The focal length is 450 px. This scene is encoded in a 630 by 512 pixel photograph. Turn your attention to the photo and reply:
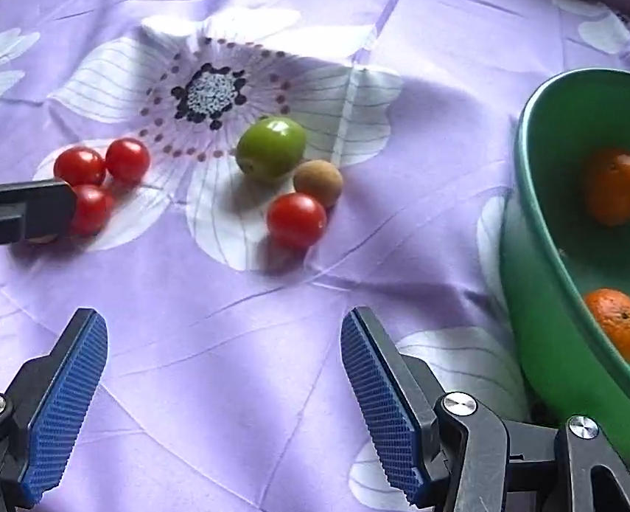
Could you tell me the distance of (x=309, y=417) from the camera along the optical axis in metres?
0.165

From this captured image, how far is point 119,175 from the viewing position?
23.6 centimetres

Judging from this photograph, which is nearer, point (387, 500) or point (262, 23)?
point (387, 500)

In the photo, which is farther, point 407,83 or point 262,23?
point 262,23

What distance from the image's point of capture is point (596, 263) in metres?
0.216

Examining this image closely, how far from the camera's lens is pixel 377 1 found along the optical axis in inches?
13.72

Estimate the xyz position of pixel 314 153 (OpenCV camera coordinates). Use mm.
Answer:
(0, -57, 254)

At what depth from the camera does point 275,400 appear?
170mm

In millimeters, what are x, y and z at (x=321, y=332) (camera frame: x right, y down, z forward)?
(3, 33, 195)

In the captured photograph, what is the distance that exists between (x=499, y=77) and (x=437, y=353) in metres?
0.233

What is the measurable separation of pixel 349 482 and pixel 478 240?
0.107 metres

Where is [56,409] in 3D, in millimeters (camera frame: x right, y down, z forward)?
(-49, 32, 75)

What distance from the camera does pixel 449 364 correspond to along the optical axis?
0.161 m

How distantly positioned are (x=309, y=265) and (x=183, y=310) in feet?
0.206

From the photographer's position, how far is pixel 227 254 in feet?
0.718

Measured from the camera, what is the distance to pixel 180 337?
0.189 meters

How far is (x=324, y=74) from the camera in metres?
0.263

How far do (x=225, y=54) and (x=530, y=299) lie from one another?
0.237 m

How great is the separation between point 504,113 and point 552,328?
0.150m

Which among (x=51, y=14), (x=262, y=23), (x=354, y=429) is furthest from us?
(x=51, y=14)

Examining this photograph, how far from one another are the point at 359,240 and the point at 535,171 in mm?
99

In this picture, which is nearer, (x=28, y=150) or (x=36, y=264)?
(x=36, y=264)

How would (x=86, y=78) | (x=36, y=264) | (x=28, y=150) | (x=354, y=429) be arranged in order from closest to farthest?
(x=354, y=429), (x=36, y=264), (x=28, y=150), (x=86, y=78)
